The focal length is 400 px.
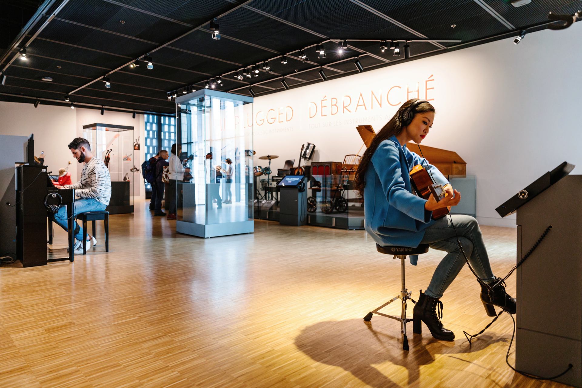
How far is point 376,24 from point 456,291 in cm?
539

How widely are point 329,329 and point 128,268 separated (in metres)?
2.69

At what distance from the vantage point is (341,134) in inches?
422

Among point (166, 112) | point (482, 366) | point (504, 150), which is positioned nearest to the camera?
point (482, 366)

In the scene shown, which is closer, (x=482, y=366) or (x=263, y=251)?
(x=482, y=366)

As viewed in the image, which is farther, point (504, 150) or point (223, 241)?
point (504, 150)

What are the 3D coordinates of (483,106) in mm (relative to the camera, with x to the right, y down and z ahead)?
(3939, -1797, 8125)

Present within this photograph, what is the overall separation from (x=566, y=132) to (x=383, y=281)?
5539 mm

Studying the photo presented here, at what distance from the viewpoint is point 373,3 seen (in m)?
6.30

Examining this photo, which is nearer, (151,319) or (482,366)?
(482,366)

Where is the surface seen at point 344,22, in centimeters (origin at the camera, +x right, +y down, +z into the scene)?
(96, -308, 712)

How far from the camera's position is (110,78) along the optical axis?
36.0 feet

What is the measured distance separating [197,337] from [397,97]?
8.23 m

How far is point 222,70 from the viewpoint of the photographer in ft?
34.2

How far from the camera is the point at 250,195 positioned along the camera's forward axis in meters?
6.97

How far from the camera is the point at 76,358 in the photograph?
2.17 meters

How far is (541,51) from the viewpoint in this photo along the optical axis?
7387 mm

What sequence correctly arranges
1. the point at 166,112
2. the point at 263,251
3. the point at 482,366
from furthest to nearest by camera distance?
the point at 166,112 > the point at 263,251 > the point at 482,366

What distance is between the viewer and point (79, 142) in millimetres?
5297

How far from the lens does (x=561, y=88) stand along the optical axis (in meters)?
7.15

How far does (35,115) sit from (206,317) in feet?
47.2

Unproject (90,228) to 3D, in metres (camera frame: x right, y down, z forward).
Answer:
(-3.84, 0.66, 7.59)

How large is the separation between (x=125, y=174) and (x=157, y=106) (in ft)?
16.8
